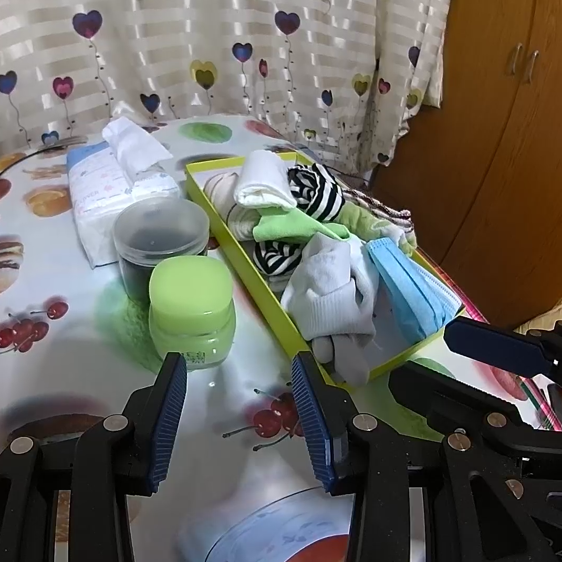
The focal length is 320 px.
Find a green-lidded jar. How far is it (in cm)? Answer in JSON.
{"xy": [190, 309], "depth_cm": 17.1}
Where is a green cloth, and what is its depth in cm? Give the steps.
Pixel: (284, 228)
Opposite edges: (257, 224), (342, 225)
Span in the image = sqrt((342 - 257)**2 + (225 - 224)**2) = 85 px
Actual span ~ 6.3 cm
Depth = focal length * actual span / span in the image = 320 * 6.3 / 85 = 23.7 cm
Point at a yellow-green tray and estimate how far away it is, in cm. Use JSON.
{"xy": [259, 282], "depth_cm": 23.0}
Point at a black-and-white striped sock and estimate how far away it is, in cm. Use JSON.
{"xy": [314, 194], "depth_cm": 25.3}
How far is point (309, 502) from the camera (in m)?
0.151
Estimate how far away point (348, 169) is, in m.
0.964
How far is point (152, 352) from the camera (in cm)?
21.6
